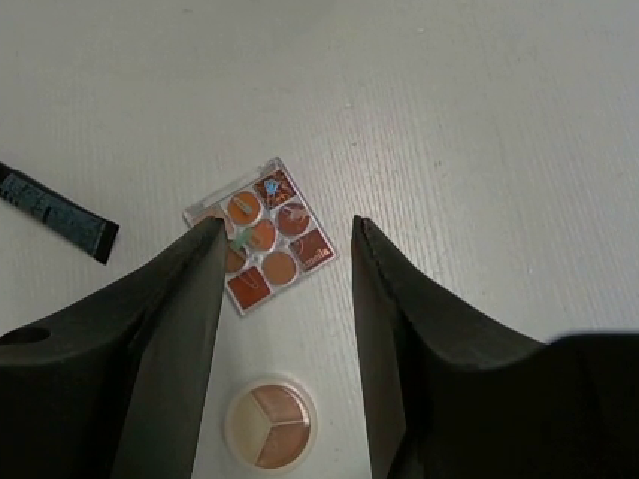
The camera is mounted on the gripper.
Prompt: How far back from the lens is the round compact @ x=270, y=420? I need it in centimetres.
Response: 30.9 cm.

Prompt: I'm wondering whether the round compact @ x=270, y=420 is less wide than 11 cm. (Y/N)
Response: Y.

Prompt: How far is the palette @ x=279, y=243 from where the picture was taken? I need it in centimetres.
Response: 34.4 cm.

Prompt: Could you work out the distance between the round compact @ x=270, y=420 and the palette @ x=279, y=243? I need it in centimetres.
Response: 9.6 cm.

